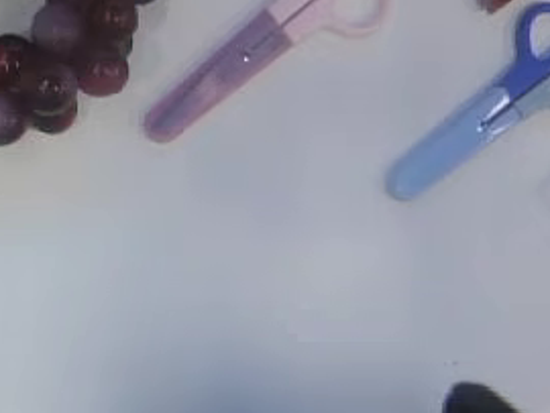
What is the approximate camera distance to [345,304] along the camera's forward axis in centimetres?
39.9

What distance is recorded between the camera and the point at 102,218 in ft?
1.176

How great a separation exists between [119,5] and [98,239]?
0.084 metres

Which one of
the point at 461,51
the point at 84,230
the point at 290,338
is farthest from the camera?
the point at 461,51

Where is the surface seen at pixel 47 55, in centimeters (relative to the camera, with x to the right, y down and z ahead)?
(-7.4, -4.9, 32.0)

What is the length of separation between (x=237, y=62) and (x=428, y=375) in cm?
14.9

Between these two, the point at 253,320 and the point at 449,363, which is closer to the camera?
the point at 253,320

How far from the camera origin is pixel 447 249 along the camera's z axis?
1.382 ft

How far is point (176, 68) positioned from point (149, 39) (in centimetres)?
1.5

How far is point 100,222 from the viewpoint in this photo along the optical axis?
1.175 ft

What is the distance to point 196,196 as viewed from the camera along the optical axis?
375 mm

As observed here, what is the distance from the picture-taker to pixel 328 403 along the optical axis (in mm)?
394

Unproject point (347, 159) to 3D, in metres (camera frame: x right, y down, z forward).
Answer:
(0.029, -0.019, 0.404)

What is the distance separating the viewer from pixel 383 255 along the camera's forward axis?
408 millimetres

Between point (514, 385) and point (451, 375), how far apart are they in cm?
3.1

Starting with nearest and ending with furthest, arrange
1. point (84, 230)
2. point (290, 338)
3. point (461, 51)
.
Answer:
point (84, 230) → point (290, 338) → point (461, 51)

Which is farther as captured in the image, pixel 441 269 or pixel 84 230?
pixel 441 269

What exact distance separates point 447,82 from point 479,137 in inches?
1.04

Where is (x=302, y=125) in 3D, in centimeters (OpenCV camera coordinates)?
(1.1, -3.2, 39.6)

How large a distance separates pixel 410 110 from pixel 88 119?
13.6cm

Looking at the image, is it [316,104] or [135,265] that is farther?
[316,104]

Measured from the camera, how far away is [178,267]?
37.0 cm

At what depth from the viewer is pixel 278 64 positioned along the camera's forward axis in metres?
0.393
